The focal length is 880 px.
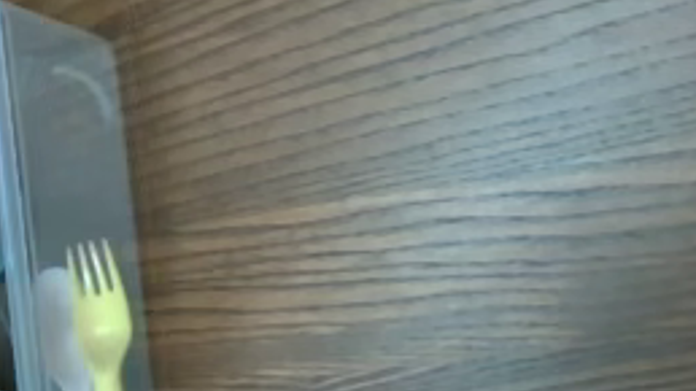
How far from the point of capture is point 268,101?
381mm

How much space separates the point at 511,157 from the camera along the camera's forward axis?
1.146 feet

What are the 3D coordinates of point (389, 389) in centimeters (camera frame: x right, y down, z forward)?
(1.8, 8.0, 36.7)

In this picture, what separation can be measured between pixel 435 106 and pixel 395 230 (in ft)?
0.177

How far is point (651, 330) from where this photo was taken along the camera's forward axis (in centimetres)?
33.4

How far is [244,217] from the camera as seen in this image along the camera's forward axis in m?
0.386

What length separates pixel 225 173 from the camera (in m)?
0.388

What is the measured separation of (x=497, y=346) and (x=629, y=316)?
53 mm

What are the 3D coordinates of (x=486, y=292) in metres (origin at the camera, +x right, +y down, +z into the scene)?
(0.056, 0.039, 0.354)

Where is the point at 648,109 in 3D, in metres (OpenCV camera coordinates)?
(0.116, -0.033, 0.333)

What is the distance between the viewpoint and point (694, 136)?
1.074 ft

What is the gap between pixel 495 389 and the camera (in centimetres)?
35.3

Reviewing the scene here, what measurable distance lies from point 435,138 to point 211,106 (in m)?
0.102

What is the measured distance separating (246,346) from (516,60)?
0.168m

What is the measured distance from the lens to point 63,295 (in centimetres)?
33.8

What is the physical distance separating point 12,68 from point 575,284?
0.741 ft

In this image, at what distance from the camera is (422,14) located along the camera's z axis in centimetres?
35.9

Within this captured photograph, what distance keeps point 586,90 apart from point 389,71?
0.081 m
